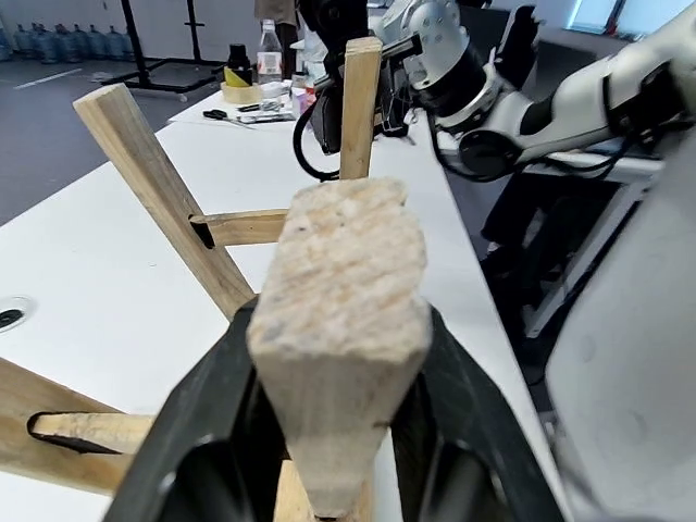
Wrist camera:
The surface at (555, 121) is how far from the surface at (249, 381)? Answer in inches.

about 14.9 inches

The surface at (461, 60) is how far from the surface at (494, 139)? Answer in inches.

about 3.3 inches

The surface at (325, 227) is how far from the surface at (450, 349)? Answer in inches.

about 1.4 inches

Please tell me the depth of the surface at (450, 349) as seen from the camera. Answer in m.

about 0.070 metres

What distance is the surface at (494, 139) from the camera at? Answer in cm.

about 35.1 centimetres

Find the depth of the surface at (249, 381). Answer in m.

about 0.060 metres

